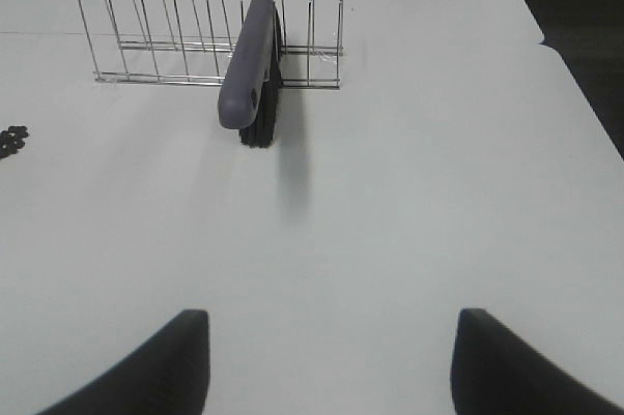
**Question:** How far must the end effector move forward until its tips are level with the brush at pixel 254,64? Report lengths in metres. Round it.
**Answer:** 0.35 m

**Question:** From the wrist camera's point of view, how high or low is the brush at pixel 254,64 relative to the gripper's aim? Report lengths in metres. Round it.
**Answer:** 0.03 m up

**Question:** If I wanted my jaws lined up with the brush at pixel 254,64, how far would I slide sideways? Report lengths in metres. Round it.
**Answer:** 0.06 m left

